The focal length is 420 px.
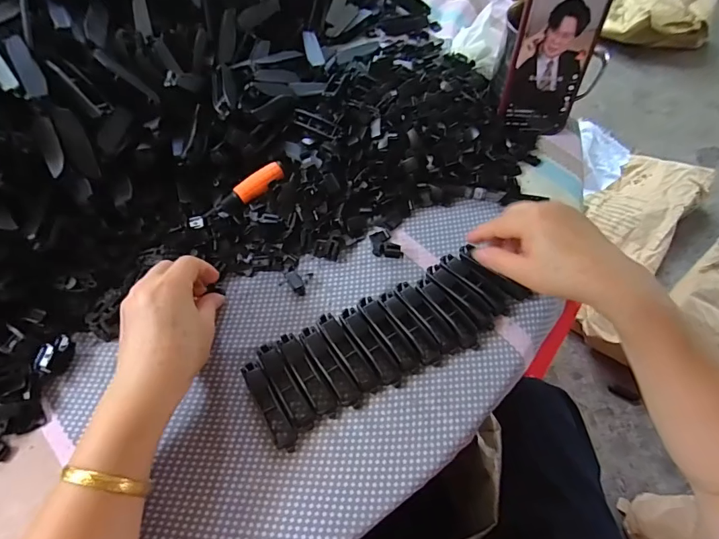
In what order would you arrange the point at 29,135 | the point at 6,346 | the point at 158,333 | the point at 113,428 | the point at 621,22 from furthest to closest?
the point at 621,22, the point at 29,135, the point at 6,346, the point at 158,333, the point at 113,428

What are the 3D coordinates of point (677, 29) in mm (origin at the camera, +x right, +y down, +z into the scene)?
(1375, -1034, 1832)

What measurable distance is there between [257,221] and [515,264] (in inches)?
9.31

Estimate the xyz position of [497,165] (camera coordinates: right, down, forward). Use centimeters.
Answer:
(14.5, -10.8, 44.4)

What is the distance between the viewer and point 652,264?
1.30 metres

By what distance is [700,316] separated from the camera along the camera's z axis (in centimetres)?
105.5

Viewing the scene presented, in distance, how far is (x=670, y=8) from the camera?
1.82 meters

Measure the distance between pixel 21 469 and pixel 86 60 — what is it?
0.36 metres

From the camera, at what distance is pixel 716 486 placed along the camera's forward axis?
299mm

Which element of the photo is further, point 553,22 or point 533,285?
point 553,22

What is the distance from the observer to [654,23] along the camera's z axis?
1873 millimetres

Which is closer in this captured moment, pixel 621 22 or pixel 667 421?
pixel 667 421

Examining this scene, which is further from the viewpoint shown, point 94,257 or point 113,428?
point 94,257

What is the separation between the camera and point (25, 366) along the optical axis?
347mm

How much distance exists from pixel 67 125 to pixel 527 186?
445 mm

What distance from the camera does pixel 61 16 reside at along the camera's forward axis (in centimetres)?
40.9

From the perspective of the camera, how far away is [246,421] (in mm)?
333

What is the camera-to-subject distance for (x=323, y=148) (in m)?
0.44

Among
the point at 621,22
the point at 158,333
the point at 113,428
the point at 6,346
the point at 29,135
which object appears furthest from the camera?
the point at 621,22

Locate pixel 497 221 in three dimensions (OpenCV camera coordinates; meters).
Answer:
(0.116, -0.039, 0.351)

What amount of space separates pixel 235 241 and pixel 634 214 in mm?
1412

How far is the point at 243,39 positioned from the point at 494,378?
1.540 ft

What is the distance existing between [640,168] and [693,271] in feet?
1.64
